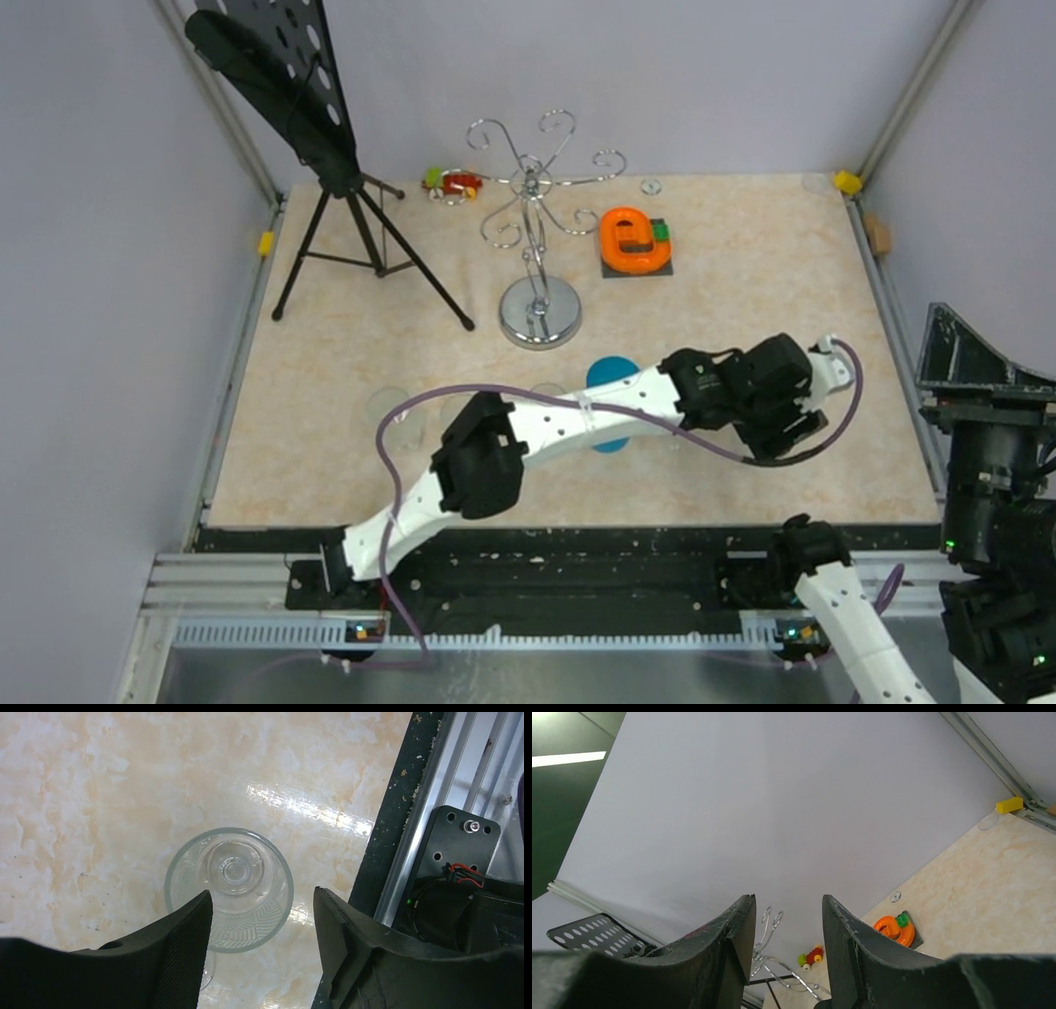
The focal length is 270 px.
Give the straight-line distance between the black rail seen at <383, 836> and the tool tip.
Around 0.180 m
